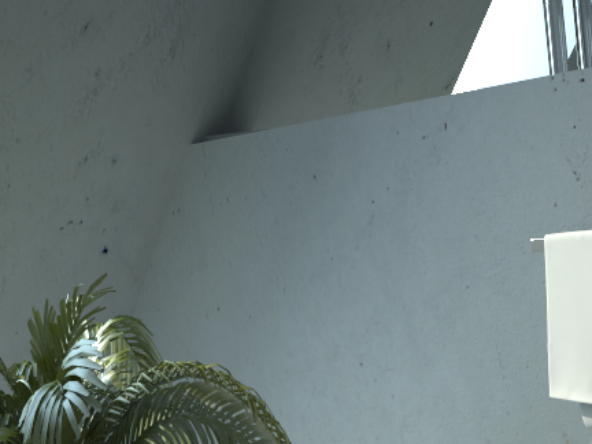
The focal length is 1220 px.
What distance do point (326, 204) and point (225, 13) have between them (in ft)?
2.05

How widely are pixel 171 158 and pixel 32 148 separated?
0.49 m

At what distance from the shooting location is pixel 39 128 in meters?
3.23

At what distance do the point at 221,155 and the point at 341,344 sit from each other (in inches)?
26.7

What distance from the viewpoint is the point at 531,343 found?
285 centimetres

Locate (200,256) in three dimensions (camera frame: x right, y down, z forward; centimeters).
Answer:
(-28, 11, 365)

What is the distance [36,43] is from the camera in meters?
3.09

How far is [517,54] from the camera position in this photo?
9.75ft

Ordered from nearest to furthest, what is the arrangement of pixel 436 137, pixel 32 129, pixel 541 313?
pixel 541 313
pixel 436 137
pixel 32 129

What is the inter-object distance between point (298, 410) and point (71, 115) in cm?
101

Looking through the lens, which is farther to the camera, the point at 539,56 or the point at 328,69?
the point at 328,69

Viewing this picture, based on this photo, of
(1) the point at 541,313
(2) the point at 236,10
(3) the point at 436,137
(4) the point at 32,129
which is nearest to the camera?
(1) the point at 541,313

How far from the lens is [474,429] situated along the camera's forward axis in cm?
298

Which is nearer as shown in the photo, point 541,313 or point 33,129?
point 541,313

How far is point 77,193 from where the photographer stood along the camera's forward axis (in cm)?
345

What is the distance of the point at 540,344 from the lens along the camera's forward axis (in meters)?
2.84

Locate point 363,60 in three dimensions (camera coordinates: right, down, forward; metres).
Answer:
(0.18, -0.43, 3.31)

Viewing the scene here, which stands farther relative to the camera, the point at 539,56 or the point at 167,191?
the point at 167,191

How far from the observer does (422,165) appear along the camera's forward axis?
304cm

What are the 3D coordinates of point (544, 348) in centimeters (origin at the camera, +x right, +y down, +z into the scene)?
(59, 30, 283)

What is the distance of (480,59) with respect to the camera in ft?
10.0

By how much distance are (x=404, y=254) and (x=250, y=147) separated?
620mm

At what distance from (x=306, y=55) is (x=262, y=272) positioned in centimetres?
62
